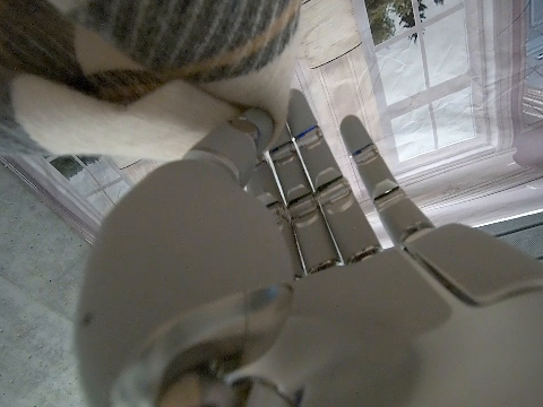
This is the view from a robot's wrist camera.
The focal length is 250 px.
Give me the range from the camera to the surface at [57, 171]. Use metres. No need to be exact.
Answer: 0.80m
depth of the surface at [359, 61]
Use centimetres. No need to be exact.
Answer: 52cm
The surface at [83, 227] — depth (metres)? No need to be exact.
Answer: 0.91m
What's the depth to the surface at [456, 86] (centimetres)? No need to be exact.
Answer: 51cm
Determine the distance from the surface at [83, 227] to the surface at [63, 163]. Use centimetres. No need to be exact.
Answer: 22cm
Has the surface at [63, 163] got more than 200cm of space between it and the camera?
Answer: no
